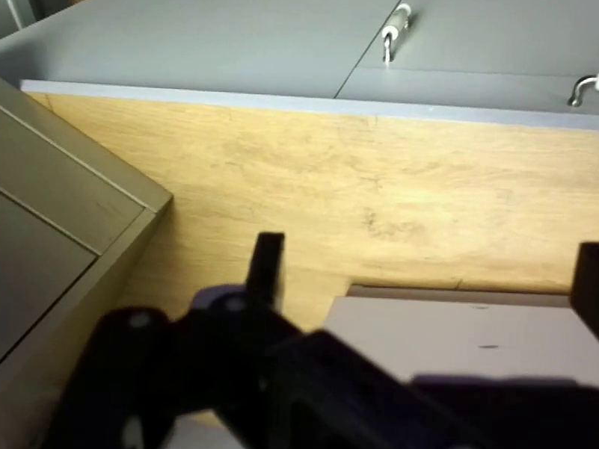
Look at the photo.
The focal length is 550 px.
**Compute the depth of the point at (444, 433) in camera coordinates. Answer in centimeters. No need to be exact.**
7 cm

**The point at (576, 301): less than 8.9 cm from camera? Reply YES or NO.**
NO

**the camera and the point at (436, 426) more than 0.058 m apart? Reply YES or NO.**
YES

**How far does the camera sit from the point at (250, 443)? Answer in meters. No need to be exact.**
0.11 m

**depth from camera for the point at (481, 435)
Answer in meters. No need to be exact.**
0.07 m

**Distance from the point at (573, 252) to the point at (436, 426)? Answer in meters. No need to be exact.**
0.44 m

